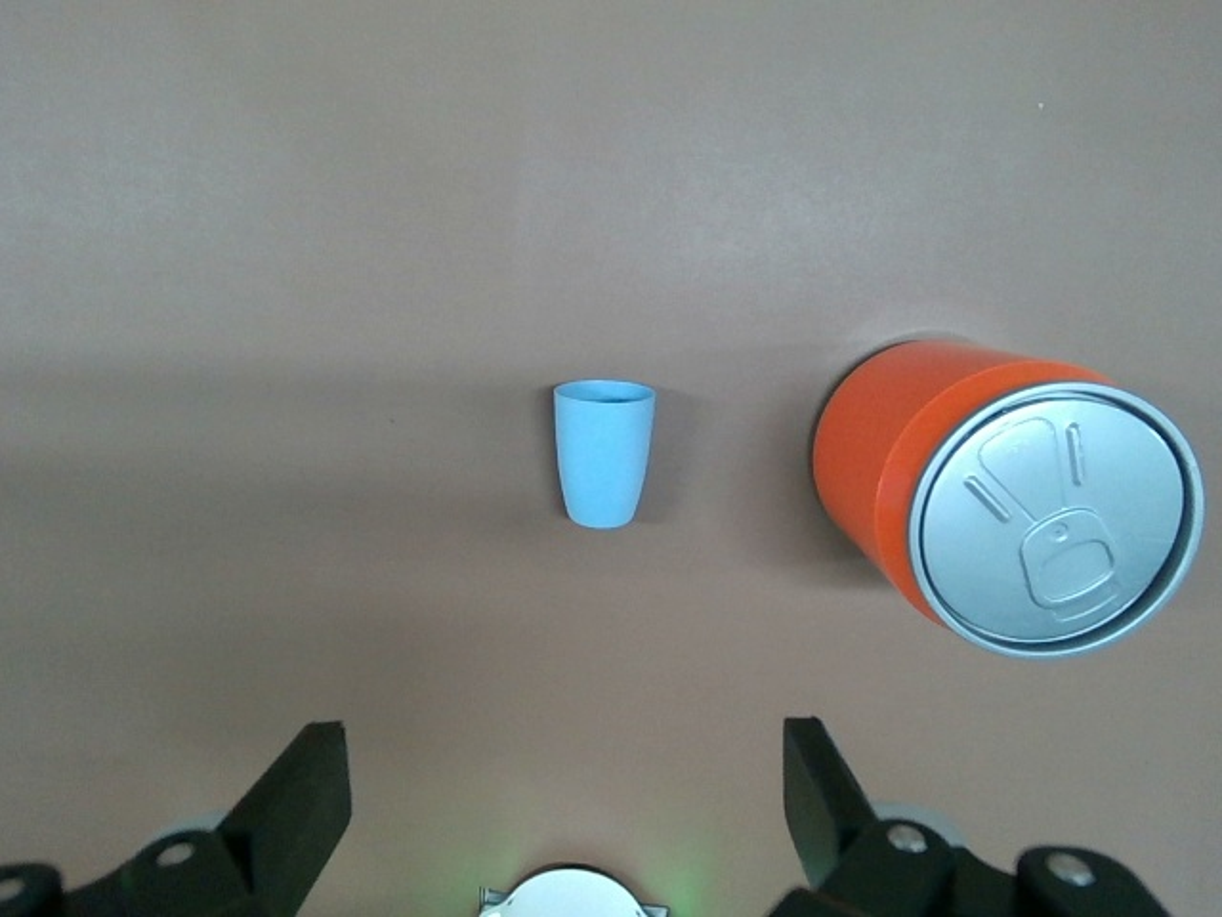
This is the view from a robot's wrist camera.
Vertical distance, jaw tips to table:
460 mm
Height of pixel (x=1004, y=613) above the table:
201 mm
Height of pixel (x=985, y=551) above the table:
201 mm
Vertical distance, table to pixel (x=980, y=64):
0 mm
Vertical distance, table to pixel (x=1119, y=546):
199 mm
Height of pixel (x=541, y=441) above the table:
0 mm
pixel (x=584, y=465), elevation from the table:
58 mm
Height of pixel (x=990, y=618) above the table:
201 mm
